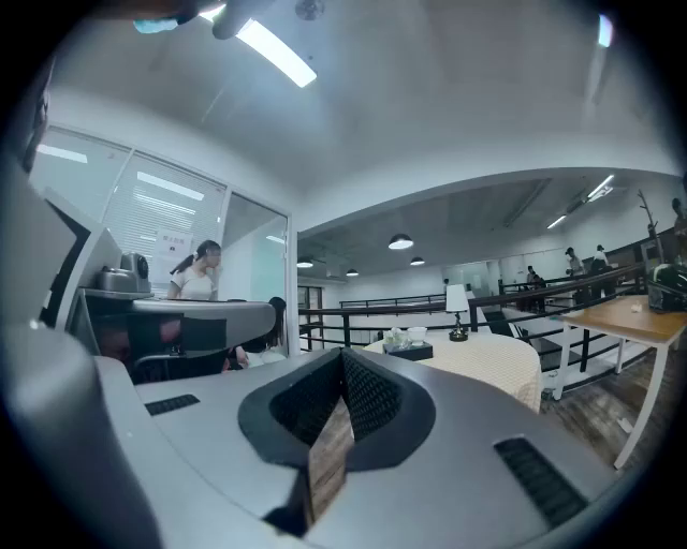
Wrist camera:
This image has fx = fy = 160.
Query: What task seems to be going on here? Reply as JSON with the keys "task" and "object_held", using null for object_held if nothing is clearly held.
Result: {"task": "no clear manipulation task; the camera is viewing an indoor space", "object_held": null}
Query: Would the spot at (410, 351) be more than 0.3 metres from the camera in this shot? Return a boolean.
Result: True
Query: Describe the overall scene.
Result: A wide fisheye view shows a bright indoor space with white walls, glass partitions and dark railings. A round table with a pale cloth holds a lamp with a white shade, and a wooden-topped table stands to the right. A person in a white top is on the left, and other people are in the background.
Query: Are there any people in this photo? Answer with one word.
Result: Yes
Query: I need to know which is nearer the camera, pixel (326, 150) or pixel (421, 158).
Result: The nearer to the camera, of pixel (326, 150) and pixel (421, 158), is pixel (421, 158).
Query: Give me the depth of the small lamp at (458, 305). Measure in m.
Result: The small lamp at (458, 305) lies at roughly 0.91 metres from the camera.
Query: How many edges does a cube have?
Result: 12 edges
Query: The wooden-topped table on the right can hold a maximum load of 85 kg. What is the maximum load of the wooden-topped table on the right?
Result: 85 kg
